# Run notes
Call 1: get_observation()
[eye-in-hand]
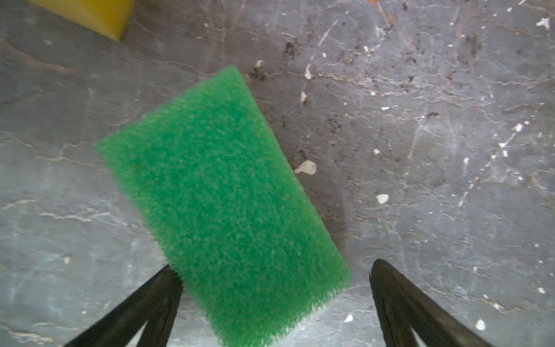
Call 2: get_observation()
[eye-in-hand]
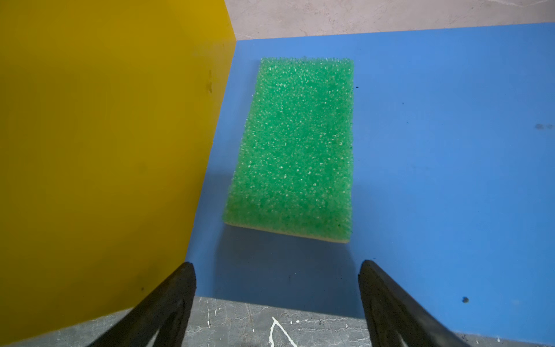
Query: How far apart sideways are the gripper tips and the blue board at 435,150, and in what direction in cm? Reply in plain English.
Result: The left/right displacement of the blue board at 435,150 relative to the tool tip is 10.3 centimetres right.
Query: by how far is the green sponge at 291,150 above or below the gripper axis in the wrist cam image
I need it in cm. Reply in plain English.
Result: The vertical component of the green sponge at 291,150's offset from the gripper axis, in the wrist image, is 4.4 centimetres up.
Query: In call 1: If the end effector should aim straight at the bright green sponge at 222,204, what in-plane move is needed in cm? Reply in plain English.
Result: The in-plane displacement between the gripper axis and the bright green sponge at 222,204 amounts to 2.5 centimetres left and 3.2 centimetres up.
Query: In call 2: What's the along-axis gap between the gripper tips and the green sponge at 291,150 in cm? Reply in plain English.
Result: Looking down the gripper's axis, the fingertips are behind the green sponge at 291,150 by 4.3 centimetres.
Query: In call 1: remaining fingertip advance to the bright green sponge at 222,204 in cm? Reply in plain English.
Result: Along where the gripper points, the separation between its tips and the bright green sponge at 222,204 is 1.2 centimetres.
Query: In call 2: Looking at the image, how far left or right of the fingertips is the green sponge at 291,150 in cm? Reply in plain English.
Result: The left/right gap between the gripper fingers and the green sponge at 291,150 measures 1.0 centimetres right.
